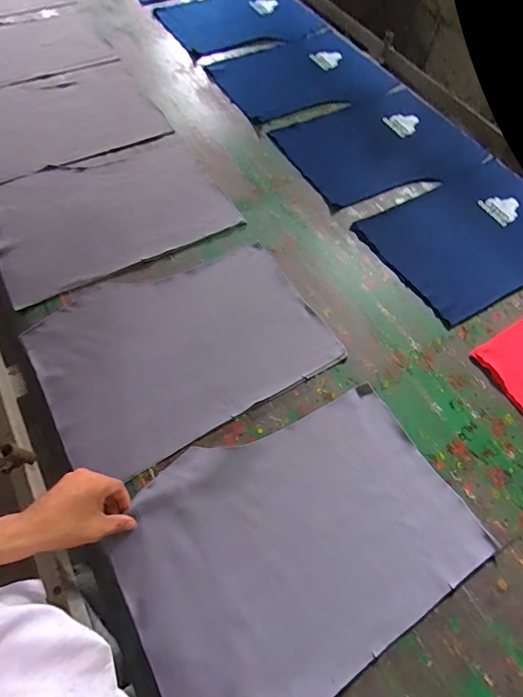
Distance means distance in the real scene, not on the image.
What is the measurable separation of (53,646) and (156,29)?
1537mm

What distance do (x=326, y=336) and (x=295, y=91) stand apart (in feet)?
2.491

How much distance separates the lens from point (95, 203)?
80.5 cm

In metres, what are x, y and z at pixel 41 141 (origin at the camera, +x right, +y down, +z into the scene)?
(-0.517, -0.486, 0.866)

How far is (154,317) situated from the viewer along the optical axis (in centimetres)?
67.8

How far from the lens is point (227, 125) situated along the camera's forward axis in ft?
3.127

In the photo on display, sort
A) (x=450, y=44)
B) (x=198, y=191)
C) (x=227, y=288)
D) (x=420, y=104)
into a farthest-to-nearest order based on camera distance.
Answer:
1. (x=450, y=44)
2. (x=420, y=104)
3. (x=198, y=191)
4. (x=227, y=288)

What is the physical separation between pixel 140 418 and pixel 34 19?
131.3 cm

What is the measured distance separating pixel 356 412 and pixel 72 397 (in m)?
0.470

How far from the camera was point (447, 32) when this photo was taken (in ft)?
4.649

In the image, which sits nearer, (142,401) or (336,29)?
(142,401)

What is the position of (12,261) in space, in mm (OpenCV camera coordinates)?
(-494, -173, 732)

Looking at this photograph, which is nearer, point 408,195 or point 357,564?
point 357,564

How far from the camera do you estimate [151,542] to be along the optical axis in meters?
0.528

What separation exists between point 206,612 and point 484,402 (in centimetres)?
54.7

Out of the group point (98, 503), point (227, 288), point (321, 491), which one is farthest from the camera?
point (227, 288)

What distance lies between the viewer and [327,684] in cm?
45.2

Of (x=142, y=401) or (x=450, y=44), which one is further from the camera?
(x=450, y=44)

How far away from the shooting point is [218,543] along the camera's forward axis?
1.761ft

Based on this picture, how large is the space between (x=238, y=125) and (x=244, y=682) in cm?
111.0

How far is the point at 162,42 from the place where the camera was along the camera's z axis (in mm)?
1115

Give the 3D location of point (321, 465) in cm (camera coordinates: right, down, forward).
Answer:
(9.2, 18.1, 57.2)

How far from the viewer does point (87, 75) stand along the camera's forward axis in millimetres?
1017
